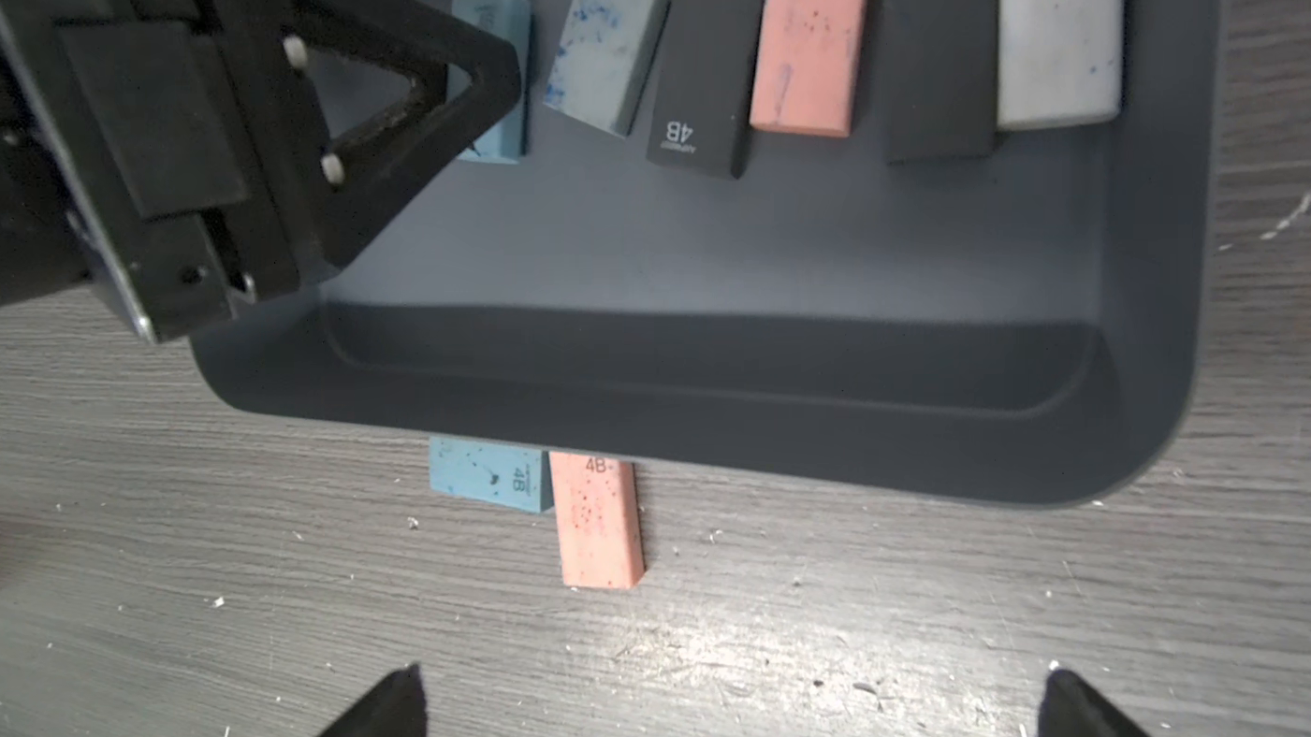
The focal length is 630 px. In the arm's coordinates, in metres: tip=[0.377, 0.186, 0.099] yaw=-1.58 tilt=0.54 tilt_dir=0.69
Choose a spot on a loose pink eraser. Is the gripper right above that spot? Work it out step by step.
Loose pink eraser: at (601, 524)
Spot straight below the gripper: (860, 521)
Error right in the picture: about -0.075 m
Error up in the picture: about -0.007 m
Picture right, in the arm's axes = (cos(yaw), sin(yaw)) = (cos(-1.58), sin(-1.58)) = (-0.009, -1.000)
Picture up, in the arm's axes = (-sin(yaw), cos(yaw)) = (1.000, -0.009)
Move = error right * picture right + error up * picture up = -0.075 * (-0.009, -1.000) + (-0.007) * (1.000, -0.009) = (-0.006, 0.075) m
Goal = tip + move = (0.377, 0.186) + (-0.006, 0.075) = (0.371, 0.261) m
Length of the move = sqrt((-0.006)^2 + 0.075^2) = 0.075 m
Lined up (within 0.02 m)? 0.075 >= 0.02, so no
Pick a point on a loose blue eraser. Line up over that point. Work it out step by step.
Loose blue eraser: at (487, 474)
Spot straight below the gripper: (860, 521)
Error right in the picture: about -0.116 m
Error up in the picture: about 0.004 m
Picture right, in the arm's axes = (cos(yaw), sin(yaw)) = (cos(-1.58), sin(-1.58)) = (-0.009, -1.000)
Picture up, in the arm's axes = (-sin(yaw), cos(yaw)) = (1.000, -0.009)
Move = error right * picture right + error up * picture up = -0.116 * (-0.009, -1.000) + 0.004 * (1.000, -0.009) = (0.005, 0.116) m
Goal = tip + move = (0.377, 0.186) + (0.005, 0.116) = (0.382, 0.302) m
Length of the move = sqrt(0.005^2 + 0.116^2) = 0.116 m
Already lined up (within 0.02 m)? 0.116 >= 0.02, so no
